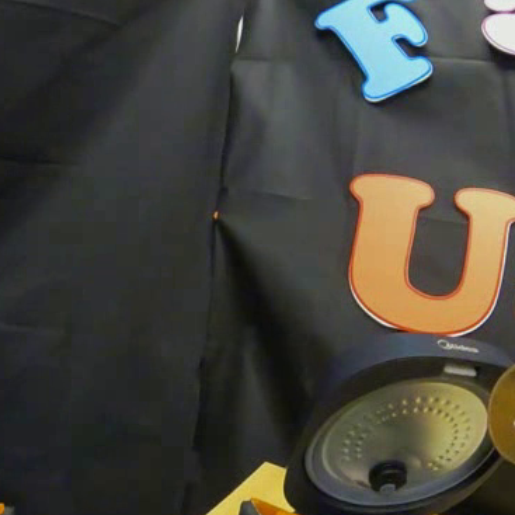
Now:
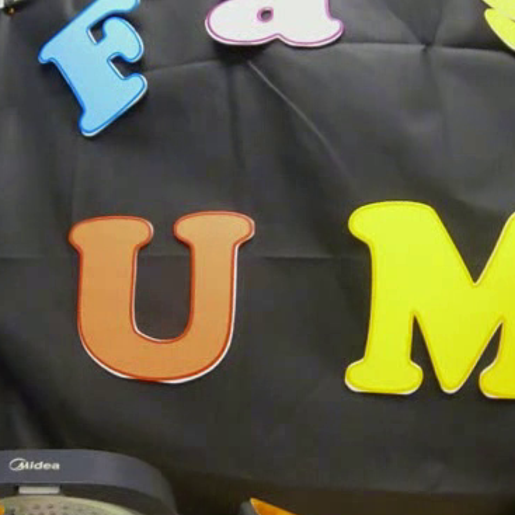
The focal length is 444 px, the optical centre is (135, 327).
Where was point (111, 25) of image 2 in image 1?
[392, 10]
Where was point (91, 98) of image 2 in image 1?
[375, 69]
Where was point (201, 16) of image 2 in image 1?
[475, 21]
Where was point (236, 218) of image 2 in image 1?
[510, 199]
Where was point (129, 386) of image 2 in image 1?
[390, 334]
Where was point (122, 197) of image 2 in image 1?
[402, 161]
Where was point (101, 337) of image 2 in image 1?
[371, 284]
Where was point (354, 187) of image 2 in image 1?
out of view
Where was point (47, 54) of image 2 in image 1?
[324, 21]
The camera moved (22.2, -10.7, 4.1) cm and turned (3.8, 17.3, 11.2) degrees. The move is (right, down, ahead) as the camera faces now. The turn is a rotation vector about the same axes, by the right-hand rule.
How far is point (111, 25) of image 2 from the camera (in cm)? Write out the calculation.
Match in image 1: (392, 10)
Lens distortion: too large to triangulate
Depth: about 64.9 cm
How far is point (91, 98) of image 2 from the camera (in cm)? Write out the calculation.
Match in image 1: (375, 69)
Lens distortion: too large to triangulate
Depth: about 71.8 cm
